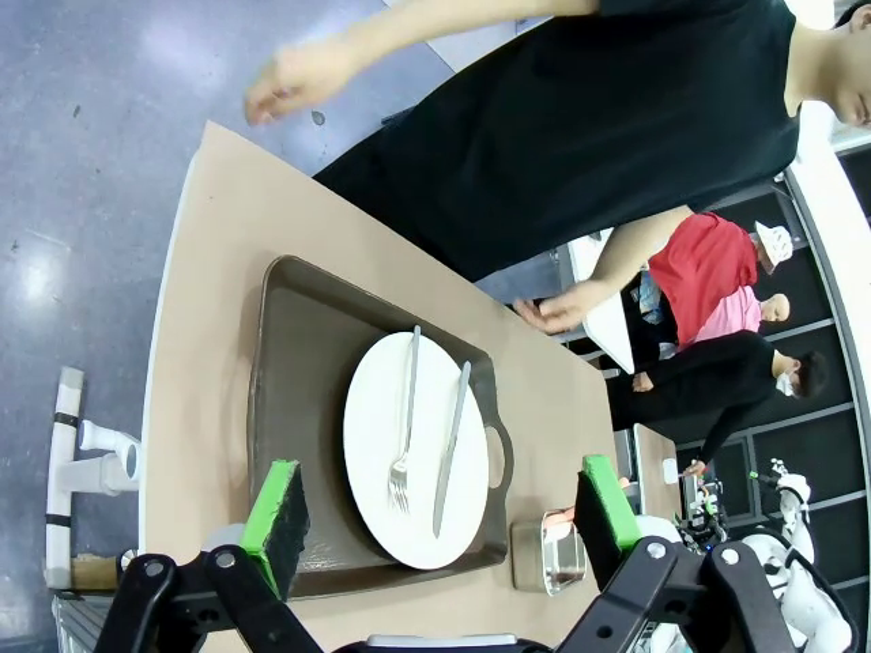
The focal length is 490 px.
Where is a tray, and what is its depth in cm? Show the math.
Location: (321, 323)
Endpoints: (374, 297), (386, 587)
Span in the image = √((386 − 374)² + (587 − 297)²) = 290 px
Physical span ≈ 28.9 cm
Distance = focal length × physical span ÷ span in the image = 490 × 28.9 ÷ 290 = 48.8 cm
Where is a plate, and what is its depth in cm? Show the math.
Location: (376, 404)
Endpoints: (403, 332), (427, 569)
Span in the image = √((427 − 403)² + (569 − 332)²) = 238 px
Physical span ≈ 25.3 cm
Distance = focal length × physical span ÷ span in the image = 490 × 25.3 ÷ 238 = 52.1 cm
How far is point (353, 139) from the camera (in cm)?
208.2
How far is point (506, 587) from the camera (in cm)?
62.2
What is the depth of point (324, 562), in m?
0.392
